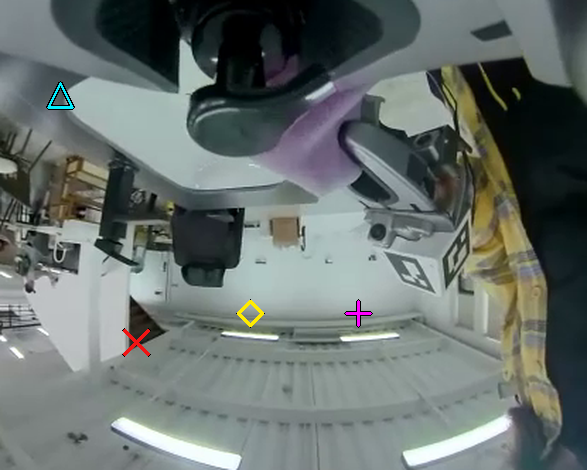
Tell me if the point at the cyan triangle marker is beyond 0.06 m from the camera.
Yes
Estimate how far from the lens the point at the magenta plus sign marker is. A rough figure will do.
5.8 m
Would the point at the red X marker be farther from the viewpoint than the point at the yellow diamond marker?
No
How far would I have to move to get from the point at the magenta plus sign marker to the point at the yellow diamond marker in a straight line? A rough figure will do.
2.8 m
